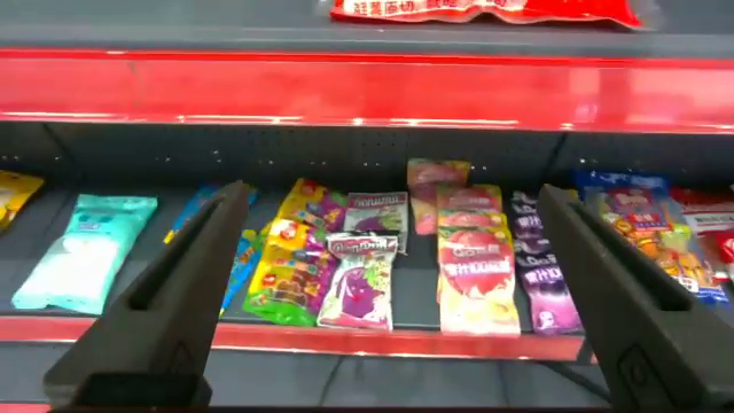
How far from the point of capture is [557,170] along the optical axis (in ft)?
2.19

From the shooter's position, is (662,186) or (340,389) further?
(340,389)

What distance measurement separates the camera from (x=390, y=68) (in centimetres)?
20.9

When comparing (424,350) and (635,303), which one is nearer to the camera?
(635,303)

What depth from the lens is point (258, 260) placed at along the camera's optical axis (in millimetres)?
588

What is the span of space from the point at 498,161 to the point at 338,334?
391mm

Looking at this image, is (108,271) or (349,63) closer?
(349,63)

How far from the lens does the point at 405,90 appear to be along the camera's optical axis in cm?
21.4

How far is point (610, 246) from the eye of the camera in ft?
0.33

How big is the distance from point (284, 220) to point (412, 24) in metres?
0.43

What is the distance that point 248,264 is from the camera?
58.4 centimetres

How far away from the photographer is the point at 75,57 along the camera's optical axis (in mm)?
218

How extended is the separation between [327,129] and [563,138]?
0.39 meters

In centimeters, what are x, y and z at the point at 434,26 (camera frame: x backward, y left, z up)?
(-22.3, -4.2, 11.1)

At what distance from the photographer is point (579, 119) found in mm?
215

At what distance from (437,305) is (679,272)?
0.36 m

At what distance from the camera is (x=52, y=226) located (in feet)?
2.15

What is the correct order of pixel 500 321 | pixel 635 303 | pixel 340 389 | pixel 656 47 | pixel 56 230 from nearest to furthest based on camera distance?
pixel 635 303 < pixel 656 47 < pixel 500 321 < pixel 56 230 < pixel 340 389

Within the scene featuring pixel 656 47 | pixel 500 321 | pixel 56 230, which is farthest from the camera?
pixel 56 230

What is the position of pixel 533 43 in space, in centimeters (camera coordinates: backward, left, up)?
(-21.0, -9.5, 9.6)

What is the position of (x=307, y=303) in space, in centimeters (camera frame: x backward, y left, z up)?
(-53.8, 7.8, -12.4)

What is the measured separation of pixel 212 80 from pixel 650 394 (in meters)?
0.23

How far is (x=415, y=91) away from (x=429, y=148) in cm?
43.4
